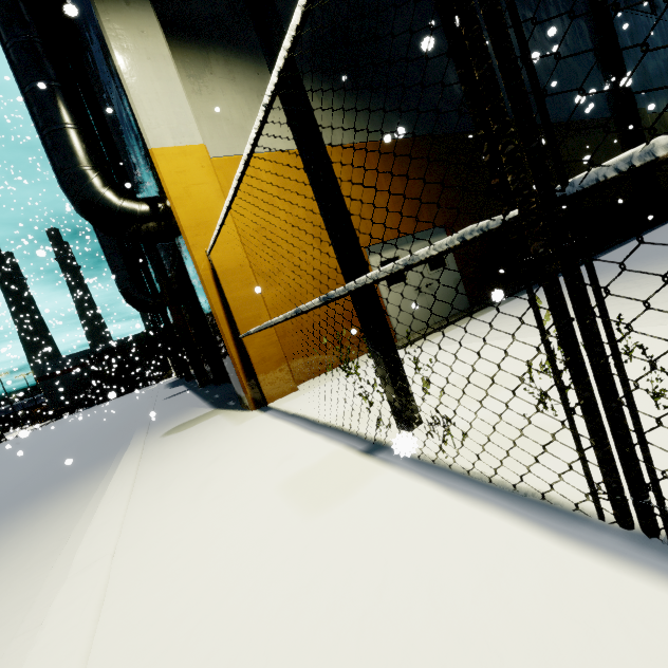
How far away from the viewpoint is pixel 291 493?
2704mm

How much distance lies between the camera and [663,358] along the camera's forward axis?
266 cm

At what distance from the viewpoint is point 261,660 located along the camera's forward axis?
1.39 meters

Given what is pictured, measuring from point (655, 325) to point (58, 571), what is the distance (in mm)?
6702

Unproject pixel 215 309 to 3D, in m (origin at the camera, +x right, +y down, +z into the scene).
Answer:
(-2.15, -0.45, 6.11)

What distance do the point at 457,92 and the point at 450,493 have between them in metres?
12.2

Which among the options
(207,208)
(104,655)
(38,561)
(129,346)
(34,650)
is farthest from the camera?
(129,346)

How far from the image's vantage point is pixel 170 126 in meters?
6.07

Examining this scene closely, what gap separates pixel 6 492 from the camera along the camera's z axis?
28.8 feet

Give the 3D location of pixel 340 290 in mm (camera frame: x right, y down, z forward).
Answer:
(53, -342, 2644)

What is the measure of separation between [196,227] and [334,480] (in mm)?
5241

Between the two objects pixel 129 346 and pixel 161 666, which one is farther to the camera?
pixel 129 346

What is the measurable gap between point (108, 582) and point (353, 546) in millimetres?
1866

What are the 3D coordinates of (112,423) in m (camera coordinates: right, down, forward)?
(-10.87, 4.39, 16.61)

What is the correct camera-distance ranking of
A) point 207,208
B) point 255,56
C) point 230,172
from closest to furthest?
point 207,208 < point 230,172 < point 255,56

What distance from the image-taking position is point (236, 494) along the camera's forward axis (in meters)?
3.03

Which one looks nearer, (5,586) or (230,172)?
(5,586)

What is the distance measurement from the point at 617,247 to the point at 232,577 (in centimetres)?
1534

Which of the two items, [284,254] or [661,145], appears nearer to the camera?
[661,145]

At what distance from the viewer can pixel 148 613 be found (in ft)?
6.29

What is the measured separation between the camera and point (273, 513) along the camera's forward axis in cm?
249

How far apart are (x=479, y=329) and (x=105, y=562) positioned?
6.71m

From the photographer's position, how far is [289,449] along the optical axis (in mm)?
3638
